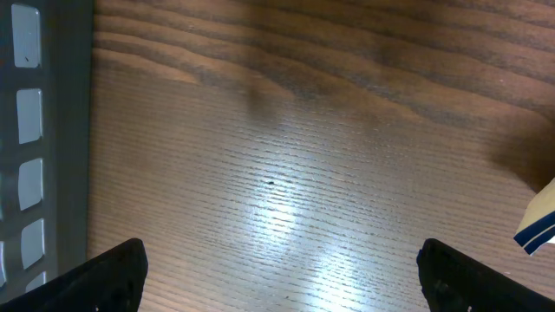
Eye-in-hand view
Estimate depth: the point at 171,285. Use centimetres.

21.4 centimetres.

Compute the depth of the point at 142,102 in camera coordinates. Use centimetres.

18.2 centimetres.

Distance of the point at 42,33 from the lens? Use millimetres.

136 millimetres.

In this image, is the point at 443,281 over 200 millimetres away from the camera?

No.

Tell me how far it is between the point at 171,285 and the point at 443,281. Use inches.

7.8 inches.

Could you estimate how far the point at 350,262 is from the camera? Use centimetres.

18.7 centimetres.

